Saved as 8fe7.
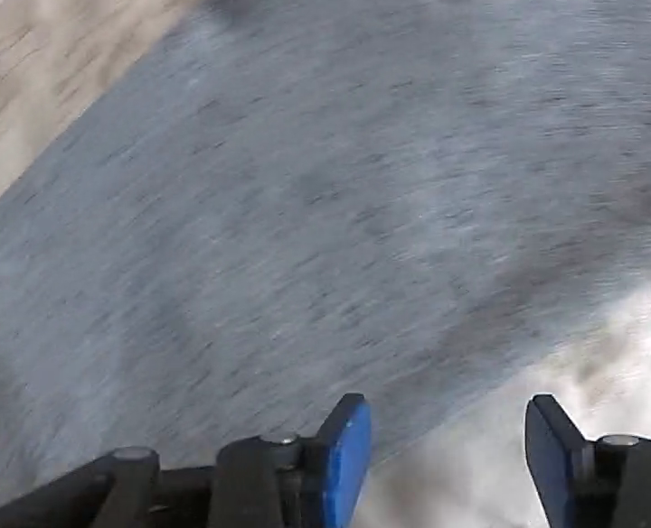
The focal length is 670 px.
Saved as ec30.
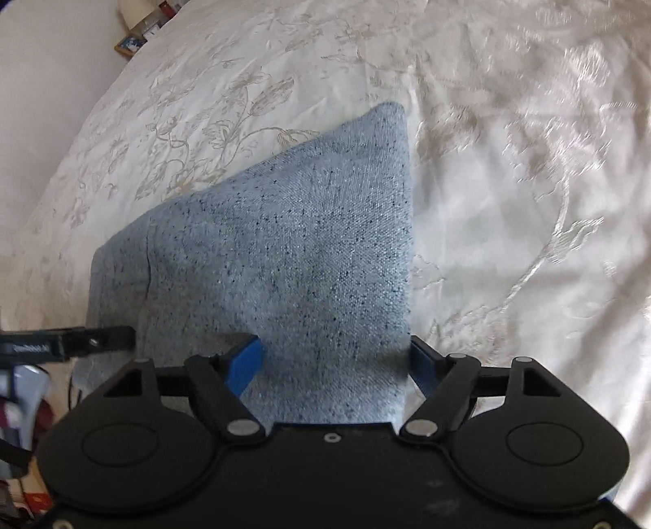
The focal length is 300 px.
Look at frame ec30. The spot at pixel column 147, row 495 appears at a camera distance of 3.5 cm.
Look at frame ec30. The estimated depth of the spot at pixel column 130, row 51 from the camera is 142.4 cm.
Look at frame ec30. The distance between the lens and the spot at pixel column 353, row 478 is 4.6 cm.
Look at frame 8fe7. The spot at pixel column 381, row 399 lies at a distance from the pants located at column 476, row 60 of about 10.4 cm.
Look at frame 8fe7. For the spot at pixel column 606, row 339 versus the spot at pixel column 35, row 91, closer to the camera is the spot at pixel column 606, row 339.
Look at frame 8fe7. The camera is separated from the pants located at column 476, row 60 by 19.5 cm.
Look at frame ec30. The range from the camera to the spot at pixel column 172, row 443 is 4.9 cm.
